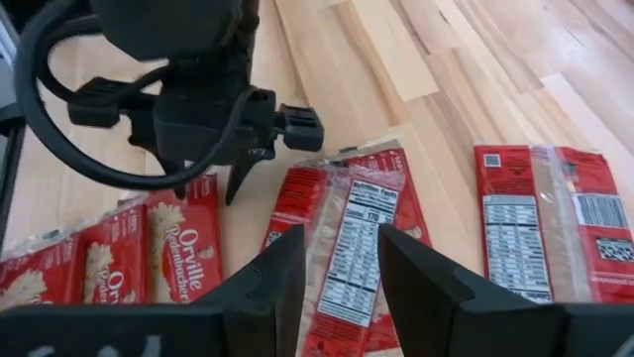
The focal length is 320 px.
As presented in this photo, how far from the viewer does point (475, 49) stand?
14.11 inches

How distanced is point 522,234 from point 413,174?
0.326 ft

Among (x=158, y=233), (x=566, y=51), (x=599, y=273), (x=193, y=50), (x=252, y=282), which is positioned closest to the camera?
(x=252, y=282)

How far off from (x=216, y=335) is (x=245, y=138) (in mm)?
180

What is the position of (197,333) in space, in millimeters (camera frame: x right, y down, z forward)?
(-13, 17, 35)

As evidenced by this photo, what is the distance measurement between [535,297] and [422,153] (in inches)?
5.79

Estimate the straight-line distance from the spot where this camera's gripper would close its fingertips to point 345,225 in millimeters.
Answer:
151

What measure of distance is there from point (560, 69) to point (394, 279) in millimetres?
365

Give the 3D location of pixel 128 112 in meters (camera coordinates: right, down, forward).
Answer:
(-0.135, -0.049, 0.231)

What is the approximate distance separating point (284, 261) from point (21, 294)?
0.333m

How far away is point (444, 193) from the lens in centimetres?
28.7

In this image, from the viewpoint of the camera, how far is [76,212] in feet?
1.080

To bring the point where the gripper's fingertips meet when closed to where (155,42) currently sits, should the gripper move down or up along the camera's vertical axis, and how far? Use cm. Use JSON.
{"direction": "up", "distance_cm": 8.3}

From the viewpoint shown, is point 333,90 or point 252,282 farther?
point 333,90

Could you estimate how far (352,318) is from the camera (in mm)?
232

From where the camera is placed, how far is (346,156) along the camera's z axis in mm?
297

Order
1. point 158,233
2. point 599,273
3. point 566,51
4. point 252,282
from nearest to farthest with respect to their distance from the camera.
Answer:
point 252,282
point 599,273
point 158,233
point 566,51

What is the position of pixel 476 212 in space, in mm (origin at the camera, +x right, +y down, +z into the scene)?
(139, 28, 276)

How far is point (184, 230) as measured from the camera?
0.286 metres

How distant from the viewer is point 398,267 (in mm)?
86

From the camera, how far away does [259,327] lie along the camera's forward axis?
48mm

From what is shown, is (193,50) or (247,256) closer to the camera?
(193,50)

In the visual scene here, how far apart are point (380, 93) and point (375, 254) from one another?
7.19 inches

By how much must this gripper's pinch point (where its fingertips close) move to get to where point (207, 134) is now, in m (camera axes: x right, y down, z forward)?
(-0.074, -0.046, 0.080)

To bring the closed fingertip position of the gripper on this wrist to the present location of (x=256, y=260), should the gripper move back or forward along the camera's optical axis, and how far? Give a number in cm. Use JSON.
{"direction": "back", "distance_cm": 3.2}

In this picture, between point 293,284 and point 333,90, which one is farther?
point 333,90

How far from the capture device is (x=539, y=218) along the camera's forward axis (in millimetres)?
255
